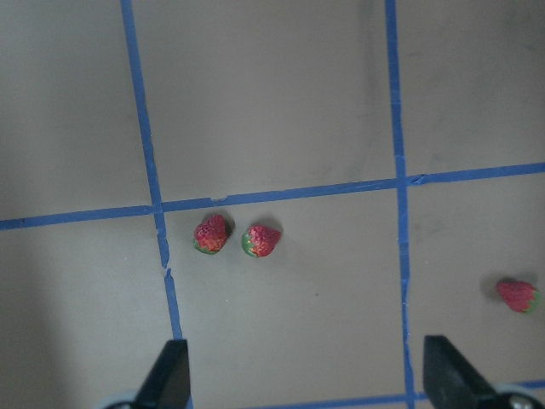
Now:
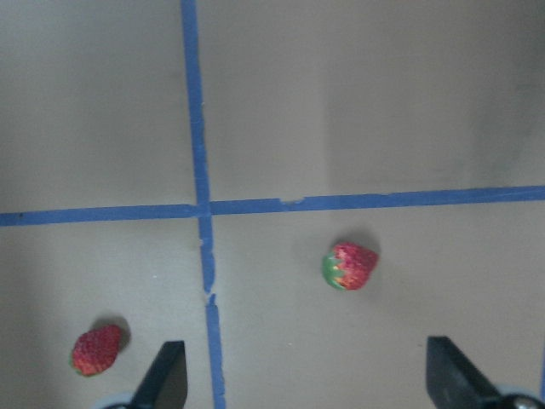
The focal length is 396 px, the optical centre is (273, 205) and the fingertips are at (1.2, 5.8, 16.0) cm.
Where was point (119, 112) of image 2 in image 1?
[92, 143]
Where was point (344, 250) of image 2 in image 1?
[254, 230]
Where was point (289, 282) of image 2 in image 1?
[221, 255]
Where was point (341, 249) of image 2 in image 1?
[252, 229]
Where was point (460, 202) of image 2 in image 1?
[331, 193]
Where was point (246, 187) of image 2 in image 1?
[186, 191]
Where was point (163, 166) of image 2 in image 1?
[126, 179]
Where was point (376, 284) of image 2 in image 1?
[282, 253]
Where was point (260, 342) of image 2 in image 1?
[205, 301]
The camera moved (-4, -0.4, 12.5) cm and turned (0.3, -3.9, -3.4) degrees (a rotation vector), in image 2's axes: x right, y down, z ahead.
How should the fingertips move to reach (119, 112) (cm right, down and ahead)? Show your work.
Same point in image 1: (92, 143)
Lens distortion: small
Corrected for the turn = (92, 143) rotated by (-0.3, 3.9, 3.4) degrees = (128, 137)
Disparity in y = 137 − 112 = 25 px
Pixels from centre = 137 − 205 = -68 px
Depth = (focal length × move down − pixels from centre × move ahead) / disparity = (396 × (-0.4) − (-68) × 12.5) / 25 = (-158.4 − (-850)) / 25 = 691.6 / 25 = 27.7 cm
Right of the camera = (x − centre x) × depth / focal length = (119 − 273) × 27.7 / 396 = -10.8 cm
Down from the camera = (y − centre y) × depth / focal length = (112 − 205) × 27.7 / 396 = -6.5 cm
Offset = (right, down, depth) − fingertips = (-10.8, -6.5, 27.7) − (1.2, 5.8, 16.0) = (-12.0, -12.3, 11.7) cm
Is that point where the fingertips would close? no
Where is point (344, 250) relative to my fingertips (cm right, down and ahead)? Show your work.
Same point in image 1: (254, 230)
Lens distortion: small
Corrected for the turn = (254, 230) rotated by (-0.3, 3.9, 3.4) degrees = (279, 232)
Disparity in x = 279 − 344 = -65 px
Pixels from centre = 279 − 273 = 6 px
Depth = (focal length × move right − pixels from centre × move ahead) / disparity = (396 × (-4) − 6 × 12.5) / (-65) = (-1584 − 75) / (-65) = -1659 / (-65) = 25.5 cm
Right of the camera = (x − centre x) × depth / focal length = (344 − 273) × 25.5 / 396 = 4.6 cm
Down from the camera = (y − centre y) × depth / focal length = (250 − 205) × 25.5 / 396 = 2.9 cm
Offset = (right, down, depth) − fingertips = (4.6, 2.9, 25.5) − (1.2, 5.8, 16.0) = (3.4, -2.9, 9.5) cm
Is that point where the fingertips would close? no
